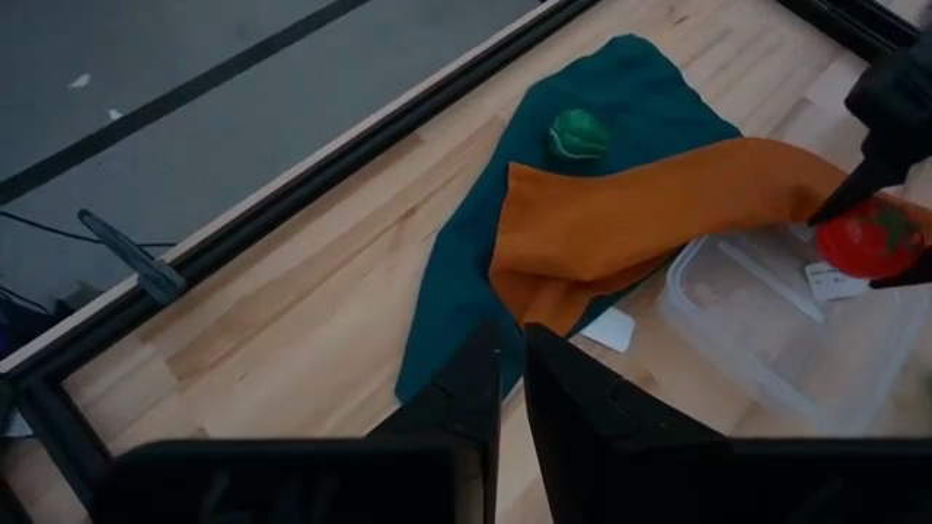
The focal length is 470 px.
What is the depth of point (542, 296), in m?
0.393
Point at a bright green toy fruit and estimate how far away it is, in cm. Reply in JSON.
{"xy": [577, 131], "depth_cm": 43.5}
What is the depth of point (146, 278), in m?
0.349
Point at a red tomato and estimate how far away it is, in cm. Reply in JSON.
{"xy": [871, 240], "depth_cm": 30.6}
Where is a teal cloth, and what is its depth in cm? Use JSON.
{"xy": [622, 82], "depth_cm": 51.0}
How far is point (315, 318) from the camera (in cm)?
38.4
